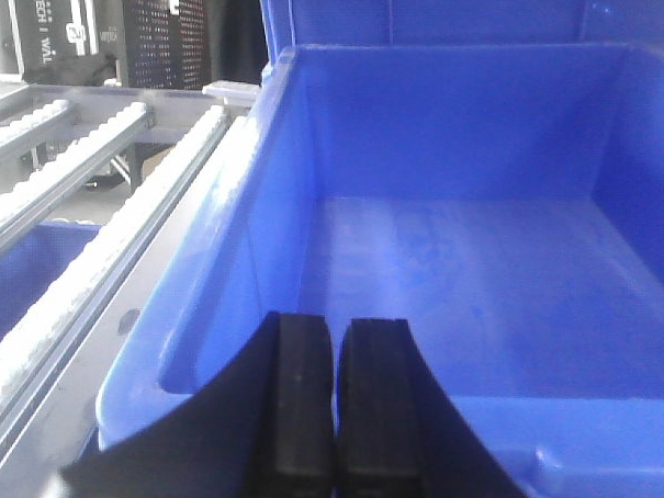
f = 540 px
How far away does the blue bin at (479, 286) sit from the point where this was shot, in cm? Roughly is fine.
47 cm or so.
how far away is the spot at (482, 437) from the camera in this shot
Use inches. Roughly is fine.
Its depth is about 6 in.
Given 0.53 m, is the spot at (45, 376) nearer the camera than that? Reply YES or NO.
YES.
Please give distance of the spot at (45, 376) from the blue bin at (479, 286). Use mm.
~357 mm
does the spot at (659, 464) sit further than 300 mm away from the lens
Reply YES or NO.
NO.
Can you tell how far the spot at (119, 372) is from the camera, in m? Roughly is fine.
0.17 m from the camera.
